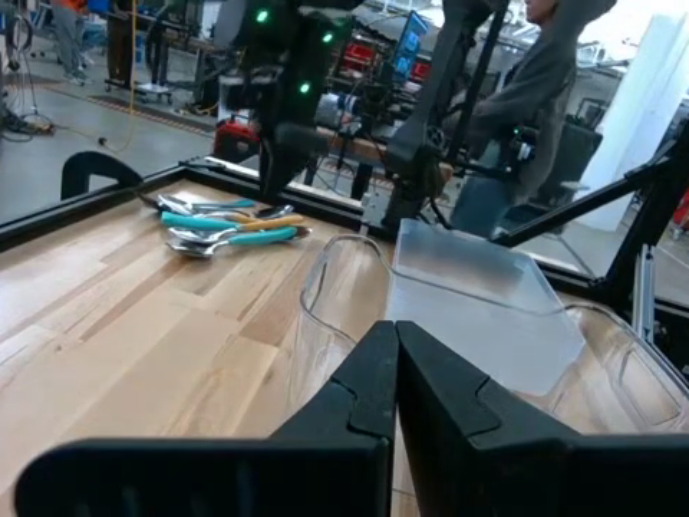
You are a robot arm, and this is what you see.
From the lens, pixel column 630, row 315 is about 721 mm away.
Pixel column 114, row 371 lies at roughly 332 mm from the camera.
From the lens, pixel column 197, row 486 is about 36 mm away.
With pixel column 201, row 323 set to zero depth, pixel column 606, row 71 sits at 4132 mm.
